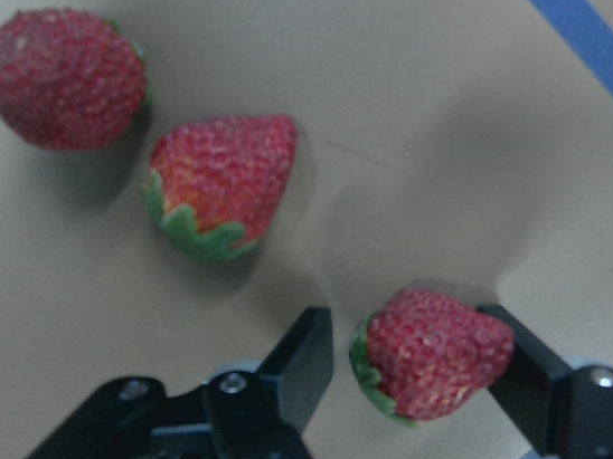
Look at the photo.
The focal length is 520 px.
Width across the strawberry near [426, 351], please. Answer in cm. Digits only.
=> 3.2
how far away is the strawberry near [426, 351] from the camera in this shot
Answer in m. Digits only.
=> 0.117
